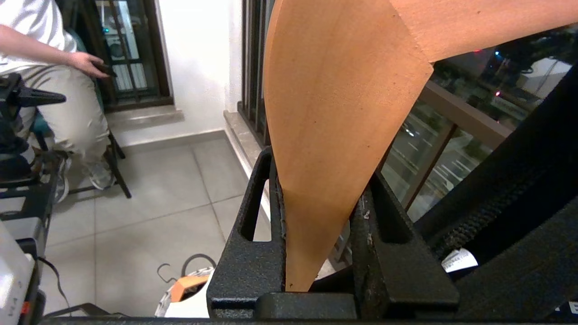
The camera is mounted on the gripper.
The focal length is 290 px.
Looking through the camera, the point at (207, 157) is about 76.2 in away.
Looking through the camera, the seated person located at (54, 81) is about 45.3 in away.
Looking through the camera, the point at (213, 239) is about 59.1 in away.
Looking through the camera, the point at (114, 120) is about 71.5 in away.
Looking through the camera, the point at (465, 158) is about 22.8 in away.
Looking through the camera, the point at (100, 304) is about 48.2 in away.
